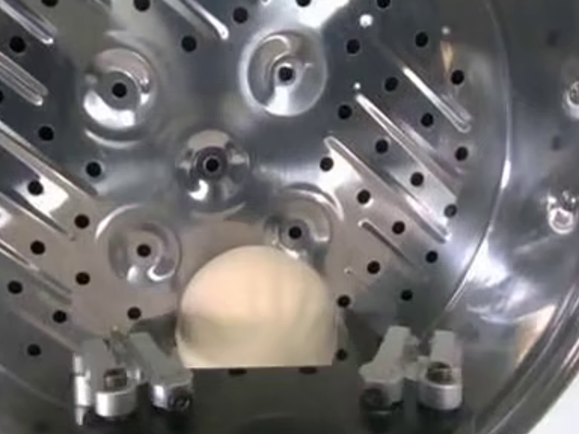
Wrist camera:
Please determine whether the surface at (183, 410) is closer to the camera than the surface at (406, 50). Yes
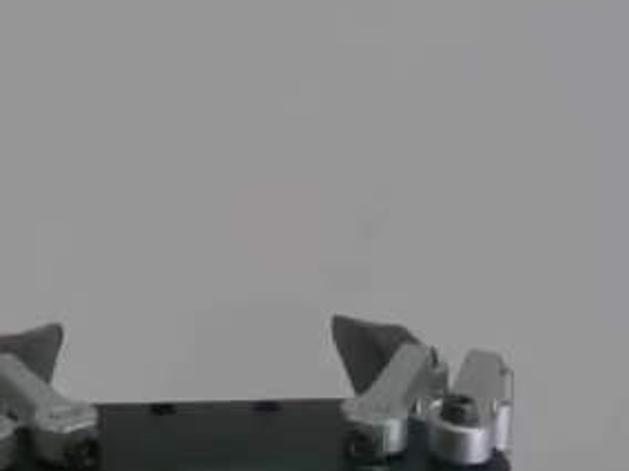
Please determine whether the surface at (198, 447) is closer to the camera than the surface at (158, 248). Yes
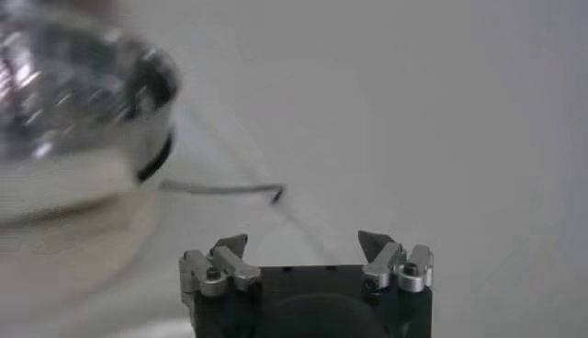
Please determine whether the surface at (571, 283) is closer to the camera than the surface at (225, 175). Yes
